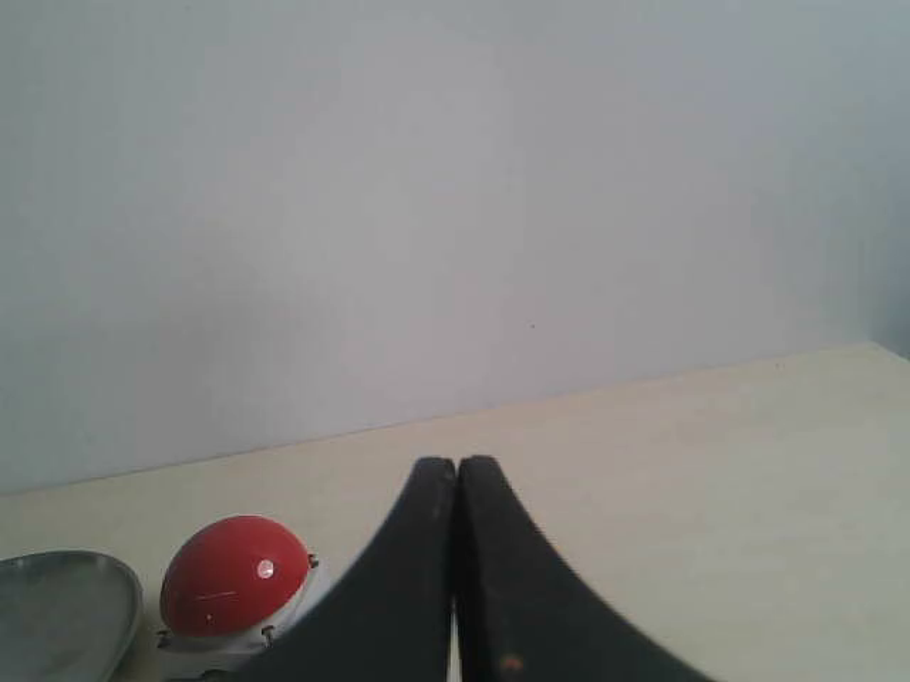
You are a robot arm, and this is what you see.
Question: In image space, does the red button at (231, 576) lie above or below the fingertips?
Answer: below

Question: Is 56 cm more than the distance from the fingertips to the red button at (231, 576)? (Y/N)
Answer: Y

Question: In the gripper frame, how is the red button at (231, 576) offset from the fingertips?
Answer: 12.9 cm left, 22.1 cm down, 24.0 cm forward

